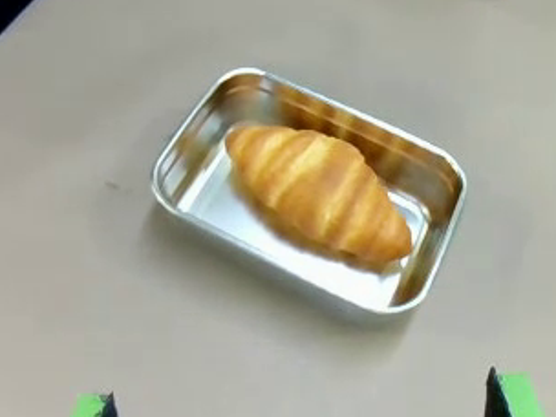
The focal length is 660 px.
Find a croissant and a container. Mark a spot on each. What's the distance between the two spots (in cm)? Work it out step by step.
Croissant: pixel (311, 181), depth ≈ 43.4 cm
Container: pixel (425, 181), depth ≈ 47.0 cm
Gap in the image plane ≈ 8.3 cm
Depth gap = 47.0 - 43.4 = 3.6 cm
Distance = √(gap in the image plane² + depth gap²) = √(8.3² + 3.6²) = 9.0 cm
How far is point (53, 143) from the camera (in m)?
0.471
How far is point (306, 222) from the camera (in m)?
0.439
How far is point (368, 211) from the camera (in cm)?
44.2
